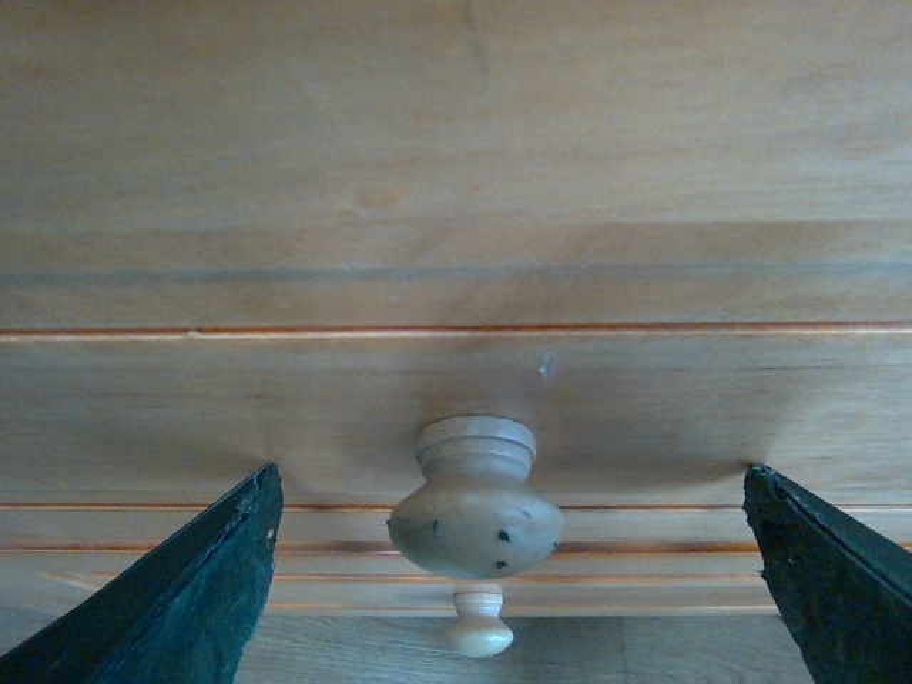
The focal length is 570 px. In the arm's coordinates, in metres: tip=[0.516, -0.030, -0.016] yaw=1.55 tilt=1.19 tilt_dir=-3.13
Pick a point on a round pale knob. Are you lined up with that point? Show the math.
Round pale knob: pixel (479, 634)
Going straight down, the gripper lands at: (501, 476)
Error right in the picture ≈ -0.008 m
Error up in the picture ≈ -0.001 m
Picture right, in the arm's axes = (cos(yaw), sin(yaw)) = (cos(1.55), sin(1.55)) = (0.021, 1.000)
Picture up, in the arm's axes = (-sin(yaw), cos(yaw)) = (-1.000, 0.021)
Move = error right · picture right + error up · picture up = -0.008 · (0.021, 1.000) + (-0.001) · (-1.000, 0.021) = (0.001, -0.008) m
Goal = tip + move = (0.516, -0.030) + (0.001, -0.008) = (0.517, -0.038) m
Length of the move = √(0.001² + (-0.008)²) = 0.008 m
Lined up (within 0.02 m)? 0.008 < 0.02, so yes
